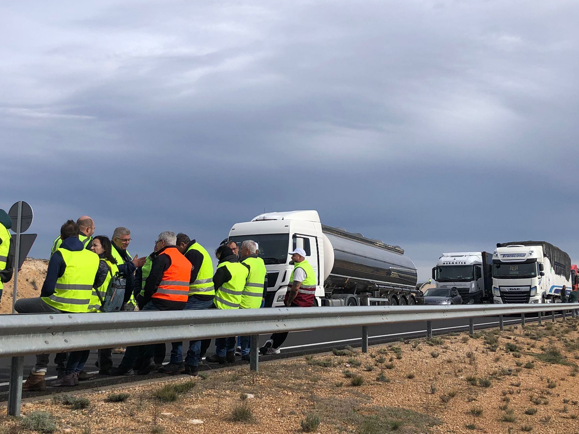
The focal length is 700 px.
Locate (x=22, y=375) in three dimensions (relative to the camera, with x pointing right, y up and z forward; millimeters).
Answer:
(-2068, -1225, 5453)

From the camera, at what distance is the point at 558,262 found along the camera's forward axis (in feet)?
137

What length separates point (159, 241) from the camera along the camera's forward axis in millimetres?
9062

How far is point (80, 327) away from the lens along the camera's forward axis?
5.80 meters

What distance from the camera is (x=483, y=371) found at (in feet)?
34.3

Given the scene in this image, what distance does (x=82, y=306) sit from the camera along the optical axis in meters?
7.06

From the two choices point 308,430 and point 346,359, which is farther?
point 346,359

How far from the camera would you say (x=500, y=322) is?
58.5 feet

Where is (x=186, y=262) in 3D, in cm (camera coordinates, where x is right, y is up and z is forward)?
(-121, -53, 819)

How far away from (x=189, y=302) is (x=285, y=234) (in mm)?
11015

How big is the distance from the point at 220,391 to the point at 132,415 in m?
1.32

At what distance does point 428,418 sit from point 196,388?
7.59 feet

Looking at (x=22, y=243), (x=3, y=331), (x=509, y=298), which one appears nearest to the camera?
(x=3, y=331)

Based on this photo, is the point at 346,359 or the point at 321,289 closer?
the point at 346,359

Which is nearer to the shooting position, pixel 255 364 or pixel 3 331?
pixel 3 331

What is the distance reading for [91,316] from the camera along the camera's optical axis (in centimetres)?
585

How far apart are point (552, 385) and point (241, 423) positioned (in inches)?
219

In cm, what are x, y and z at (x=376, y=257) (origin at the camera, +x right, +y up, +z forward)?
(357, -166, 2851)

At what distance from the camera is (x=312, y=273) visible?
38.4 ft

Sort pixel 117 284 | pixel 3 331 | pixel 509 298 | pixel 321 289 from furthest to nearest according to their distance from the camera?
pixel 509 298 > pixel 321 289 > pixel 117 284 > pixel 3 331

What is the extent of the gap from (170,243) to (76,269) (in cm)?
146

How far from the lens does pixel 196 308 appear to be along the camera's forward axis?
8.97 metres

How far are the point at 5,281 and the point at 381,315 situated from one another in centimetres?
574
